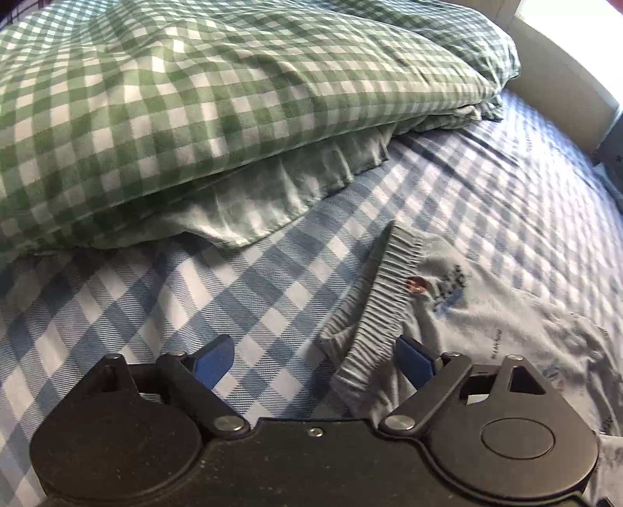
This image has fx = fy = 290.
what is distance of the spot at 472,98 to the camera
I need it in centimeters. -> 31.2
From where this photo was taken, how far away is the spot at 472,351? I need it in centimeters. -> 17.4
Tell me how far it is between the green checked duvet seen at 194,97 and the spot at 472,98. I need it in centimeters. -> 36.6
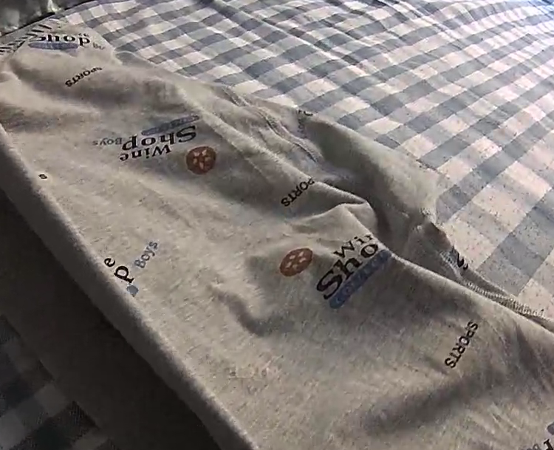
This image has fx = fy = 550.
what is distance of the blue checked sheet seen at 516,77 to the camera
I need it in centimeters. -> 49.6
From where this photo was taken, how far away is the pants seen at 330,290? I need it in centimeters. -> 24.5
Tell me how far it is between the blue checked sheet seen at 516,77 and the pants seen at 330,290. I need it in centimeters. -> 37.6
